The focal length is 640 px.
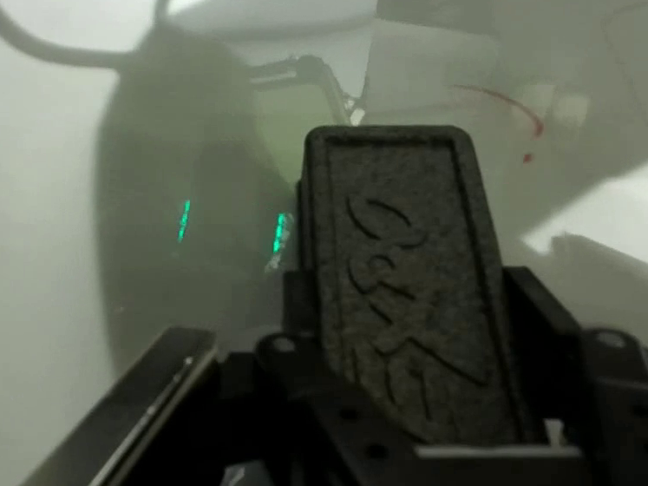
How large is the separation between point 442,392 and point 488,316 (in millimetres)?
23

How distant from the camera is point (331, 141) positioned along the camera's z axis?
7.20 inches

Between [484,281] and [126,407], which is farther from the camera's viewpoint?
[484,281]

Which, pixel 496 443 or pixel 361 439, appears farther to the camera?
pixel 496 443

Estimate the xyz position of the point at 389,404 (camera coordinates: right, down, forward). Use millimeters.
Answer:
(14, 35, 137)

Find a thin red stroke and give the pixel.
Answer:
(513, 102)

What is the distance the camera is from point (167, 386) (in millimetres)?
107

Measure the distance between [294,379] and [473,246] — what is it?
7.4 cm

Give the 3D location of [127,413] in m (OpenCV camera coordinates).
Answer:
(-0.031, 0.027, 0.100)

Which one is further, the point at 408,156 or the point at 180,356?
the point at 408,156

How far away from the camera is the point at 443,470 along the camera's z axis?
8.7cm

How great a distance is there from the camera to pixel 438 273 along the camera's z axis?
0.516 ft

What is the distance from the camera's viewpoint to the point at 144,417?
99 mm

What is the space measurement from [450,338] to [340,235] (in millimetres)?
38

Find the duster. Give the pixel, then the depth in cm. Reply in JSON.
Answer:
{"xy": [402, 219], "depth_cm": 16.8}

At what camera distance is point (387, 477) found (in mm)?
80

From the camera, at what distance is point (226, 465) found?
120mm

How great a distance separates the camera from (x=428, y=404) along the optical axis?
13.7 centimetres
